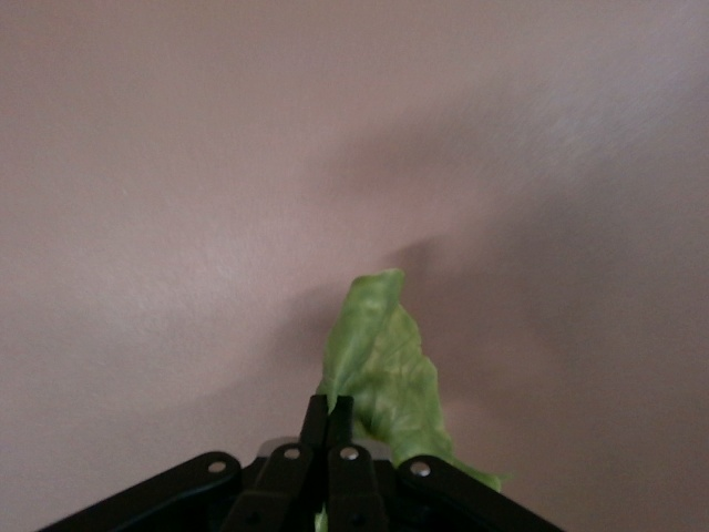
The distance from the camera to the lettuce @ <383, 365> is 16.3 cm.
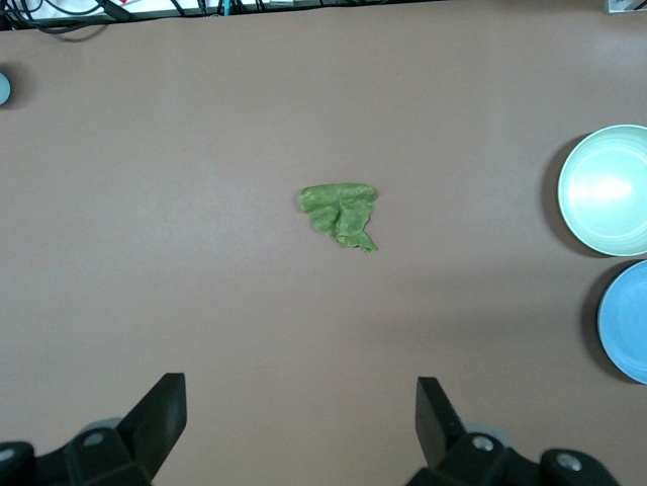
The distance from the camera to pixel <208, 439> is 62.7 cm.
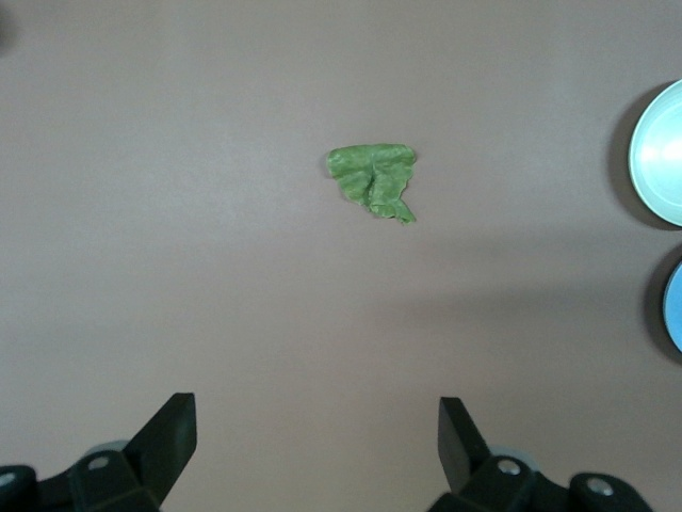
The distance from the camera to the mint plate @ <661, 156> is 54.5 cm.
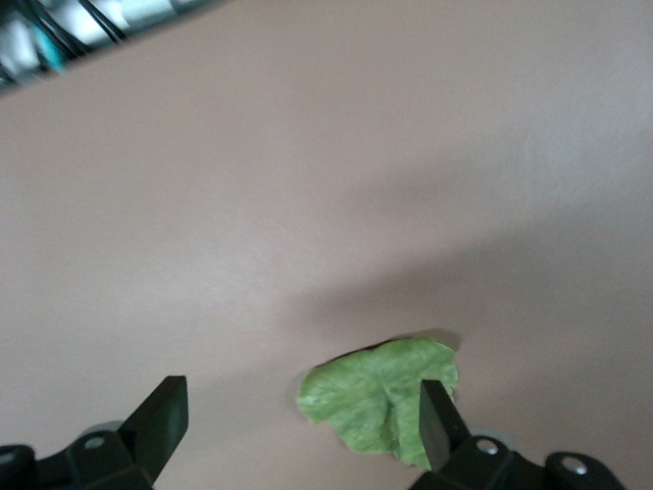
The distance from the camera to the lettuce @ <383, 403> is 27.8 cm.
